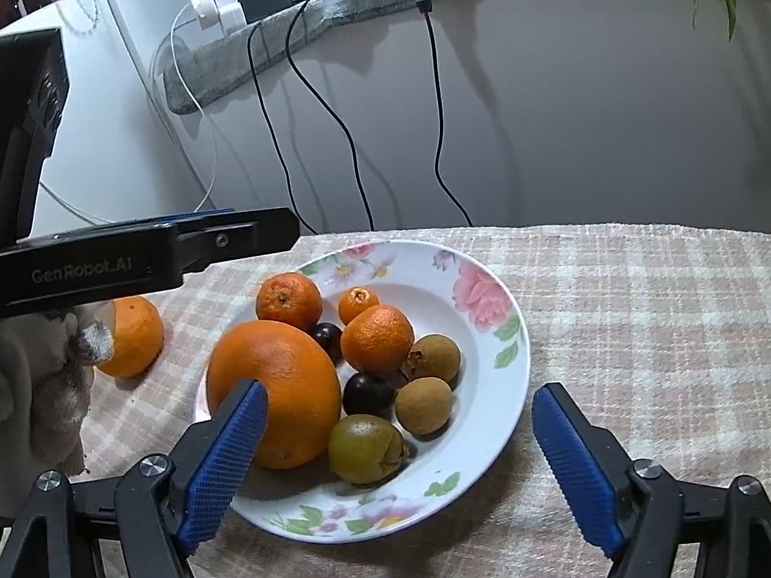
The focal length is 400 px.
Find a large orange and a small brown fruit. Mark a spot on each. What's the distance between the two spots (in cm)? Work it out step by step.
Large orange: at (273, 354), depth: about 16.3 cm
Small brown fruit: at (424, 401), depth: about 17.1 cm
Offset across the image: about 6.9 cm
Depth offset = 17.1 - 16.3 = 0.8 cm
Distance = sqrt(offset across the image^2 + depth offset^2) = sqrt(6.9^2 + 0.8^2) = 6.9 cm
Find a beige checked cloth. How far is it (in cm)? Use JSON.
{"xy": [726, 354], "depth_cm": 15.7}
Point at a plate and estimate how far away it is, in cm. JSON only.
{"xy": [446, 293], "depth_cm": 22.1}
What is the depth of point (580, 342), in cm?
19.7
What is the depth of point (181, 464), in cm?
7.3
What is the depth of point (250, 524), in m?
0.17
